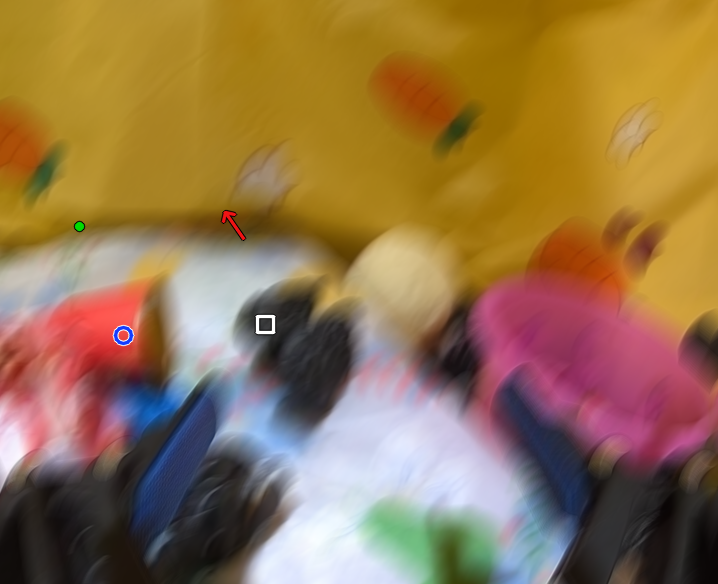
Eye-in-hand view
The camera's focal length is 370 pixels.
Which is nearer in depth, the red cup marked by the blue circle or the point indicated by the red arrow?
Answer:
The red cup marked by the blue circle is in front.
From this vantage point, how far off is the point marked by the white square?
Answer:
That's 219mm.
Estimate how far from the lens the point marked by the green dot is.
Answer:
It's about 347mm away.
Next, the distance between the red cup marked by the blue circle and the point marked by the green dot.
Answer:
roughly 284mm
